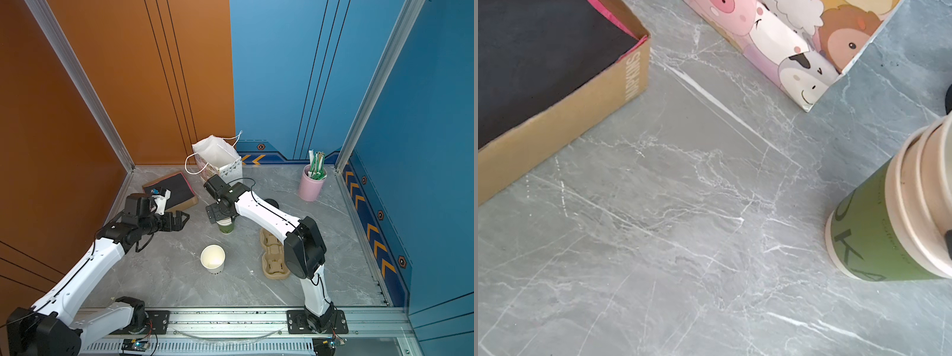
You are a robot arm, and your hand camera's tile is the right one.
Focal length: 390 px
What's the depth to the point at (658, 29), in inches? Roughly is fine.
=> The depth is 13 inches.
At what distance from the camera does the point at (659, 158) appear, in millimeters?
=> 298 millimeters.
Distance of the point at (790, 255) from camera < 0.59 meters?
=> Yes
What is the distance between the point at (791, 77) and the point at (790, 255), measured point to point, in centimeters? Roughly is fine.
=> Close to 14 centimeters.
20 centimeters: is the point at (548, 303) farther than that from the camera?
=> Yes
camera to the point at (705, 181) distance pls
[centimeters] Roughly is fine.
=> Estimated at 30 centimeters.
